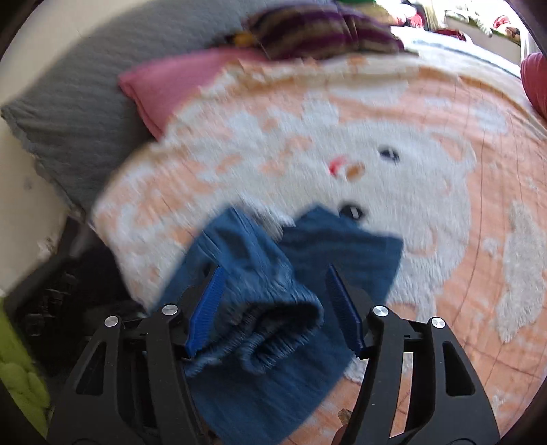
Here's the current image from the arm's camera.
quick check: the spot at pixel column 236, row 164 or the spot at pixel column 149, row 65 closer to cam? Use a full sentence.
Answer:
Between the spot at pixel column 236, row 164 and the spot at pixel column 149, row 65, the lens is nearest to the spot at pixel column 236, row 164.
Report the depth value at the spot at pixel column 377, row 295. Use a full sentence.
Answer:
The camera depth at the spot at pixel column 377, row 295 is 13.9 centimetres.
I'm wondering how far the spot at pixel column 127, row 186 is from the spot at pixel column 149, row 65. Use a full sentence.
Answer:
Measured point to point, the spot at pixel column 149, row 65 and the spot at pixel column 127, row 186 are 47.5 centimetres apart.
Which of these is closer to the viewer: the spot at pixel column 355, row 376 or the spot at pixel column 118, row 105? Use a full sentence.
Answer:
Weighing the spot at pixel column 355, row 376 against the spot at pixel column 118, row 105 for camera distance, the nearer is the spot at pixel column 355, row 376.
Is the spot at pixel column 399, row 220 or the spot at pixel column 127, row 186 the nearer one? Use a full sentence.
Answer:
Comparing how far the spot at pixel column 399, row 220 and the spot at pixel column 127, row 186 are from the camera, the nearer is the spot at pixel column 399, row 220.
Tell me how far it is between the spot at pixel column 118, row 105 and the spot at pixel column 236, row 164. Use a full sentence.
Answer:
The distance separating the spot at pixel column 118, row 105 and the spot at pixel column 236, row 164 is roughly 55.6 centimetres.
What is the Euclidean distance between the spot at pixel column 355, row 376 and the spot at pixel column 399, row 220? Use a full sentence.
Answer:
A string stretched from the spot at pixel column 355, row 376 to the spot at pixel column 399, row 220 would measure 15.7 centimetres.
